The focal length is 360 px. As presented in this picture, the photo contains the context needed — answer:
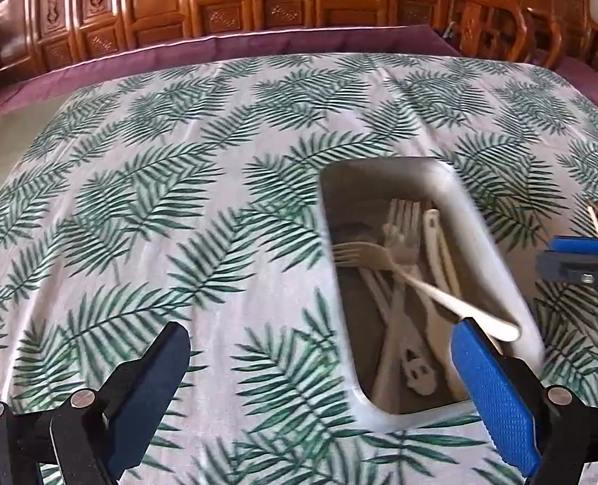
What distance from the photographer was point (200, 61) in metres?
0.893

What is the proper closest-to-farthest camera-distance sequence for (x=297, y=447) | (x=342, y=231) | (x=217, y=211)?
(x=297, y=447), (x=342, y=231), (x=217, y=211)

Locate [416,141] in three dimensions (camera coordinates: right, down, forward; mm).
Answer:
(142, -123, 406)

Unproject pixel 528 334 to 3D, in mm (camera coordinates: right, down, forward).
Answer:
(146, 61, 189)

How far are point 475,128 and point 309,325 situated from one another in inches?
14.37

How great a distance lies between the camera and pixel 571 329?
9.18 inches

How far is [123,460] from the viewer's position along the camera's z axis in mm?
68

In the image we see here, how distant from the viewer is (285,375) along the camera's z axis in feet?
0.762

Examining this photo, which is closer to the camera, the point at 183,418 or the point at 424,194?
the point at 183,418

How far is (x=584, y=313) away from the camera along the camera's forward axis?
0.241m

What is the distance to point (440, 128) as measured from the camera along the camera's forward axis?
1.397ft

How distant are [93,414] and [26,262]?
332 millimetres

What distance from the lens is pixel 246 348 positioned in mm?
246

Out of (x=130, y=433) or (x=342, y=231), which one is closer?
(x=130, y=433)

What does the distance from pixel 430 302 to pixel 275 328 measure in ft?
0.385

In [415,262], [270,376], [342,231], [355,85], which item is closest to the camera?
[270,376]

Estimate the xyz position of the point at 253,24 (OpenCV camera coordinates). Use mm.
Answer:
(-172, -767, 1082)

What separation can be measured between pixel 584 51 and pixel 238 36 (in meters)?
1.517

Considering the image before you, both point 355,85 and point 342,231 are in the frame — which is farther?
point 355,85

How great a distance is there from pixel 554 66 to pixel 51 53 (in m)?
1.759

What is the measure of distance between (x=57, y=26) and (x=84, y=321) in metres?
1.397

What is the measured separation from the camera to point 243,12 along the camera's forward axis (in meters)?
1.052

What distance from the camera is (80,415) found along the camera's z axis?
69 millimetres
